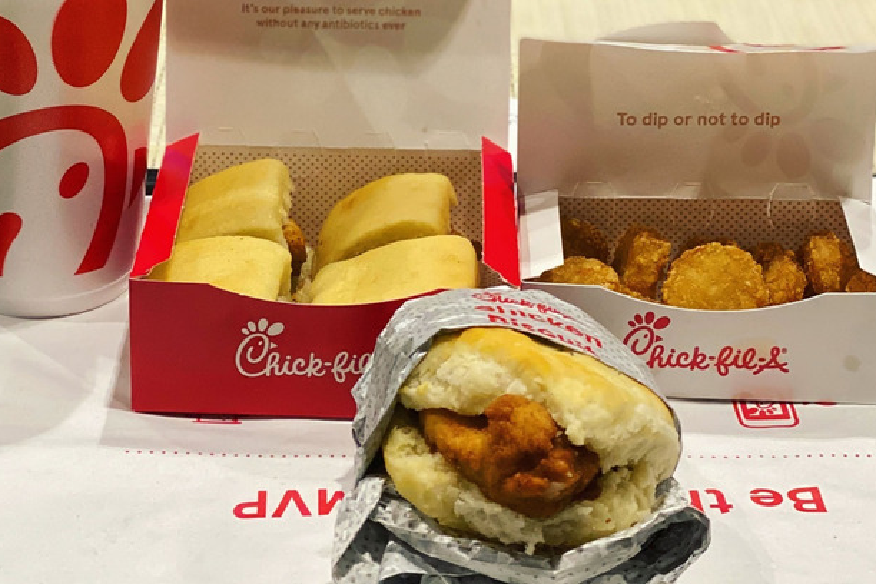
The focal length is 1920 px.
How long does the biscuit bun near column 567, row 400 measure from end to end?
83 mm
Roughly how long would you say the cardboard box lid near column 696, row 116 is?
134 mm
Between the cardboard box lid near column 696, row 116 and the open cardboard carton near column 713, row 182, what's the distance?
30 mm
